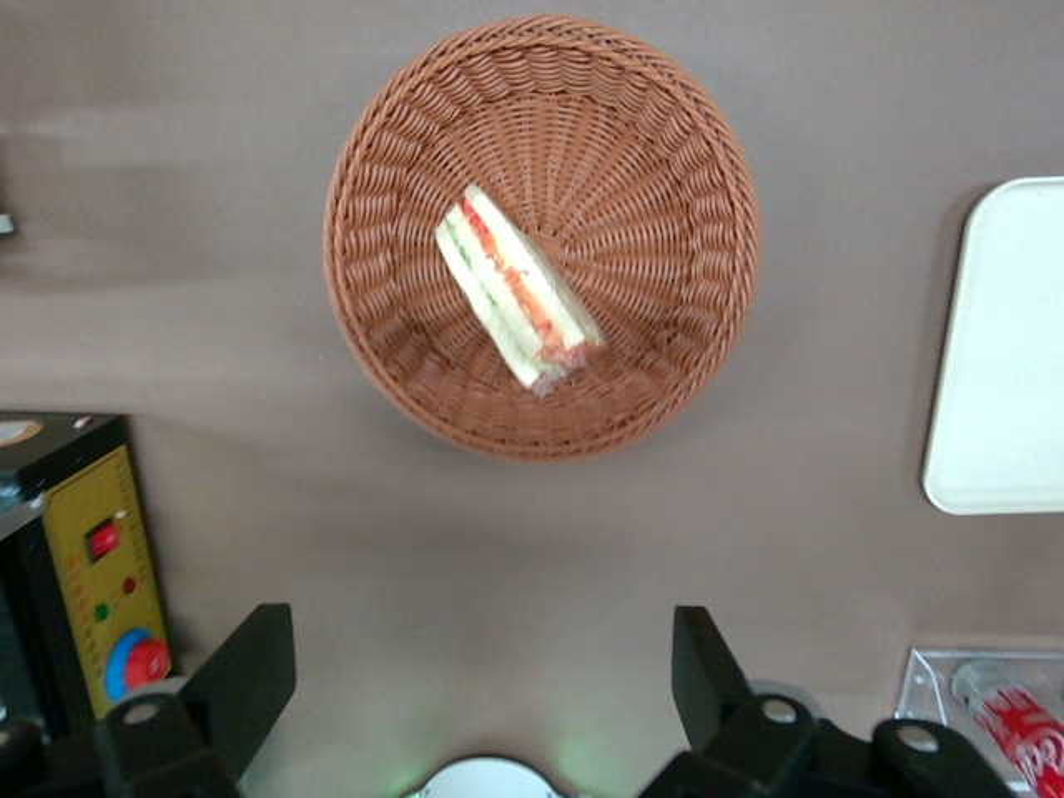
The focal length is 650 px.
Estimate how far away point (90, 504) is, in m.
0.49
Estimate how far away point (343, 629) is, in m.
0.61
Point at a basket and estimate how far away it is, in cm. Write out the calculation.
Pixel: (665, 165)
Edges: (386, 394), (698, 83)
Span in the image = √((698 - 386)² + (394 - 83)²) = 441 px
Physical span ≈ 29.3 cm
Depth = focal length · physical span / span in the image = 650 · 29.3 / 441 = 43.2 cm
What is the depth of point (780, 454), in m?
0.54
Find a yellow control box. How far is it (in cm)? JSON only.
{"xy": [100, 566], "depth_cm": 50.2}
